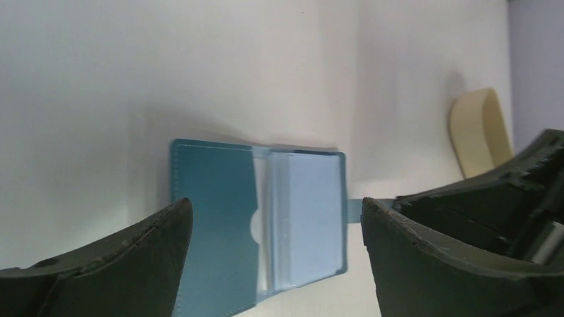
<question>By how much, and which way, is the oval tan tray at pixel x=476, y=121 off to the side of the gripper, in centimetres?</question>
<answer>Estimate: 26.6 cm right.</answer>
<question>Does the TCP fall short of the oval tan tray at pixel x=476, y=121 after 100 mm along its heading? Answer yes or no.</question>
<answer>Yes</answer>
